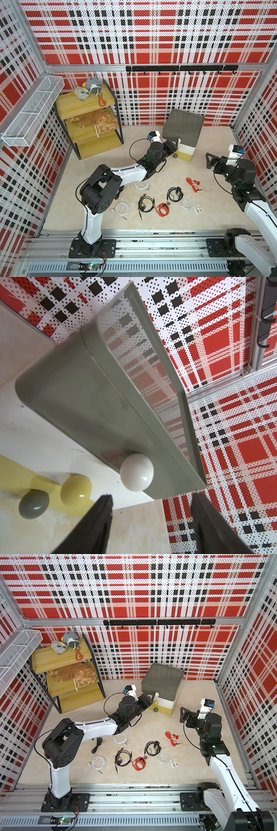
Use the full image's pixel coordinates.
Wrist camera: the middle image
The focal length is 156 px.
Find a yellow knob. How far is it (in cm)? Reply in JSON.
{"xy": [76, 489], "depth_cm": 14.9}
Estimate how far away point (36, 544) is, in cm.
19.7
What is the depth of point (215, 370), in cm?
57.1
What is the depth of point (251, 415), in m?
0.557
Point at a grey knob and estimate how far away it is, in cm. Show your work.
Location: (33, 503)
Edges: (24, 495), (43, 513)
Apparent span = √((43 − 24)² + (513 − 495)²) = 26 px
Real span ≈ 2.8 cm
Depth = focal length × real span ÷ apparent span = 156 × 2.8 ÷ 26 = 16.8 cm
